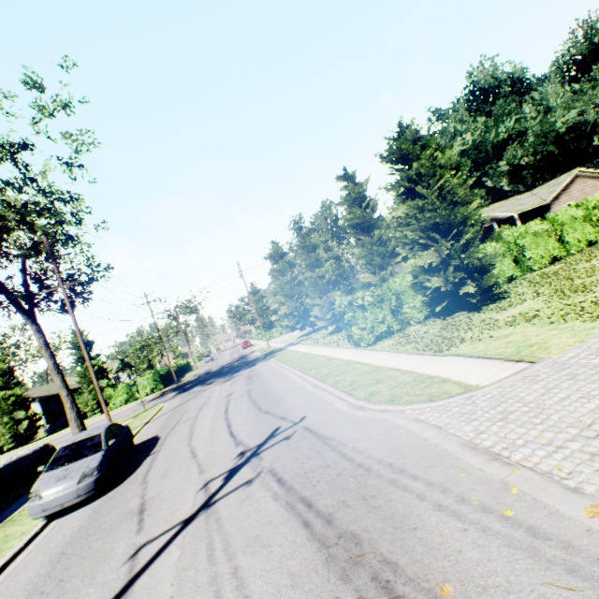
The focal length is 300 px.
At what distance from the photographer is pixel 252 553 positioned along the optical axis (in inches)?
166

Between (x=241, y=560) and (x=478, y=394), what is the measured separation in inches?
204

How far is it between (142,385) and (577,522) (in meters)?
40.2

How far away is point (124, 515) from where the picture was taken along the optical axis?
700cm

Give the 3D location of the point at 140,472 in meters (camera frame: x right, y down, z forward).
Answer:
(-5.09, 5.54, 9.60)

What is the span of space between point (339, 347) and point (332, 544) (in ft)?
47.2

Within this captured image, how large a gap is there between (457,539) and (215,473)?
5.81m

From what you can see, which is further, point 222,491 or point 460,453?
point 222,491

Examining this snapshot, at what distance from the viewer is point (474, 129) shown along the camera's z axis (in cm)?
5403

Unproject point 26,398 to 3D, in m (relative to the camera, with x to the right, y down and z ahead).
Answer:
(-31.66, 11.46, 34.75)

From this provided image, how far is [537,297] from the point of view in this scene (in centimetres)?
1235

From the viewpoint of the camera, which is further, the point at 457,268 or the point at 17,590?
the point at 457,268

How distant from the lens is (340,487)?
493 cm

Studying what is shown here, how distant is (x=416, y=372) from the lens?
874cm

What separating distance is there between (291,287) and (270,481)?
98.7 ft

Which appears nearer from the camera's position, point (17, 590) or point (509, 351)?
point (17, 590)

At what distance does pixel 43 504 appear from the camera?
8.11m

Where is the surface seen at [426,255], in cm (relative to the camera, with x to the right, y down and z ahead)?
(601, -211, 1419)

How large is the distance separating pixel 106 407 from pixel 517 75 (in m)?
80.8

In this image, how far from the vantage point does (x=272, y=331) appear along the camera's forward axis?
5912cm

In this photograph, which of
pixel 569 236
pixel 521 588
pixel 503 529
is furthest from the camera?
pixel 569 236

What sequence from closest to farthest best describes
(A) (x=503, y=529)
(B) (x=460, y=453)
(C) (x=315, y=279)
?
1. (A) (x=503, y=529)
2. (B) (x=460, y=453)
3. (C) (x=315, y=279)

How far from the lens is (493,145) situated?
53.9 m
